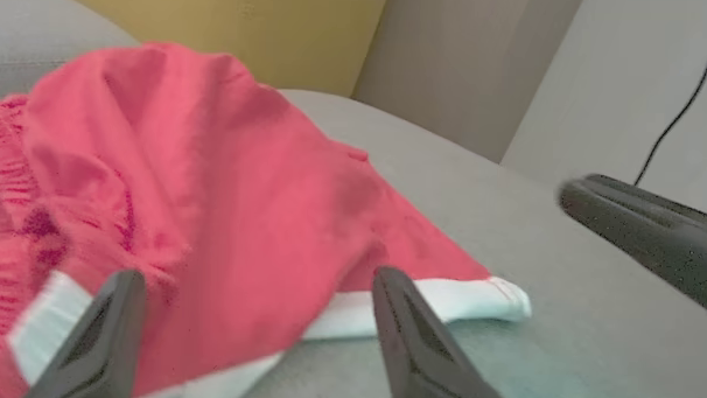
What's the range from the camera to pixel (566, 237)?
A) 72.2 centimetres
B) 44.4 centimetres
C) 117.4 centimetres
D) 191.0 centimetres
B

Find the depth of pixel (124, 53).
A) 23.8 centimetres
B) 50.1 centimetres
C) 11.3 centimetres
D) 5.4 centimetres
A

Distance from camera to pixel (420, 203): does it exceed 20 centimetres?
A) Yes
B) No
A

